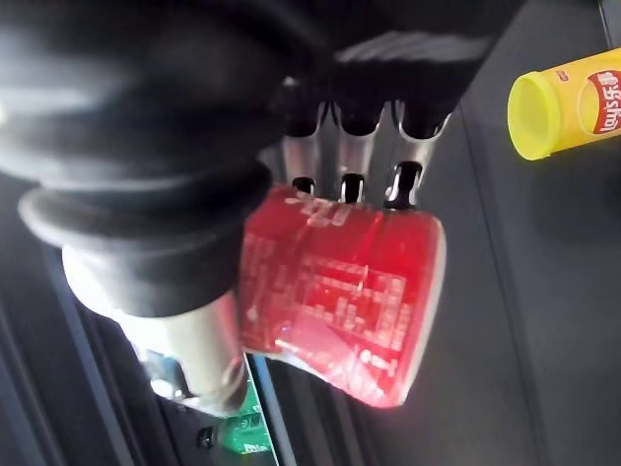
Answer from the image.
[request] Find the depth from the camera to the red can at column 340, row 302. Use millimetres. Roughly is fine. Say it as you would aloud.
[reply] Eighty-nine millimetres.
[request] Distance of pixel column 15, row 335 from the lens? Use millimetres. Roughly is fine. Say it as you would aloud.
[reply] Four hundred twenty-five millimetres.
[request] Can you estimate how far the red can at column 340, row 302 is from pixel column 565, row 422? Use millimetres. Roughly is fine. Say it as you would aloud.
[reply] Five hundred fifty-six millimetres.
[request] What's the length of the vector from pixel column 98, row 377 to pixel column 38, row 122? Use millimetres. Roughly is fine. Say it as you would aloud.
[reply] Five hundred ninety-seven millimetres.
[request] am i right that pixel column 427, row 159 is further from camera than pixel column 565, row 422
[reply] Nope.
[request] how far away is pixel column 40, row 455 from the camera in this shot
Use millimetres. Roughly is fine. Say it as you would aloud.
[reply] Three hundred ninety-seven millimetres.
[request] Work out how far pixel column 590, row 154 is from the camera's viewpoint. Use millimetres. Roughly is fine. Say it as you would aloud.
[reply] Four hundred five millimetres.
